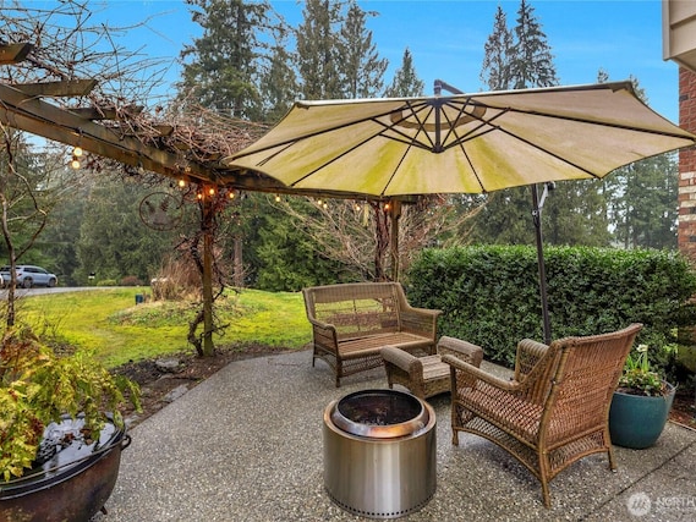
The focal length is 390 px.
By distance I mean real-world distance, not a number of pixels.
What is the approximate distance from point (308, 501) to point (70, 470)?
1.18 meters

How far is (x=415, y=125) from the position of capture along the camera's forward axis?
251 centimetres

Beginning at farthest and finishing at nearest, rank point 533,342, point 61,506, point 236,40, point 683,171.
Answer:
1. point 236,40
2. point 683,171
3. point 533,342
4. point 61,506

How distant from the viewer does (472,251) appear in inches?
198

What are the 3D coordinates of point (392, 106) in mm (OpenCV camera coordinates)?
(209, -730, 1870)

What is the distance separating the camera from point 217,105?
14.7 metres

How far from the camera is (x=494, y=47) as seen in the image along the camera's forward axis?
1669 centimetres

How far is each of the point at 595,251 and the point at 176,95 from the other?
4265 mm

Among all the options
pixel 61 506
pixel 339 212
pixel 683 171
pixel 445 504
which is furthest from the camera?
pixel 339 212

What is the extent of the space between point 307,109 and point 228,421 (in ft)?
8.53

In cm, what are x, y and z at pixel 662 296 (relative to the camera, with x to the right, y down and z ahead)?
(265, 30, 332)

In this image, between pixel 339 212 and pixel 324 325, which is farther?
pixel 339 212

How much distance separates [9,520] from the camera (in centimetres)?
165

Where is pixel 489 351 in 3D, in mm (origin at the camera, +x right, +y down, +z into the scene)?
(1726, 1100, 4798)

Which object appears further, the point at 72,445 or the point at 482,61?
the point at 482,61

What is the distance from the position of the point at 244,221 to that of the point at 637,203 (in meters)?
20.6

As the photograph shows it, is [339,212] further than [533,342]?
Yes

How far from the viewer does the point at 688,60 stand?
246cm

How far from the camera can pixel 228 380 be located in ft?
13.8

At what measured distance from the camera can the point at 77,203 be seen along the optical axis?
21618 millimetres

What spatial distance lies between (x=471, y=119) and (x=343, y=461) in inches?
83.4

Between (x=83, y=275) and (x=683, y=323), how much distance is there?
76.6ft

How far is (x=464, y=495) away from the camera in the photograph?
2.24m
